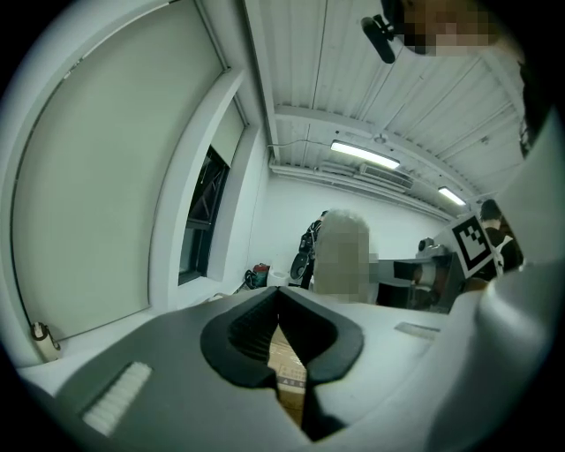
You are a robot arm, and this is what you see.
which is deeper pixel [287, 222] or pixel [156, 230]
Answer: pixel [287, 222]
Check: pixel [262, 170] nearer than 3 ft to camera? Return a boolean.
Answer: False
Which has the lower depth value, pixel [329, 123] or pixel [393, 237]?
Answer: pixel [329, 123]
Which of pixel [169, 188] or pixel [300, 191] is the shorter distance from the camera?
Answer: pixel [169, 188]
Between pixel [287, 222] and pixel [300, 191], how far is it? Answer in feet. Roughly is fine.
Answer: 3
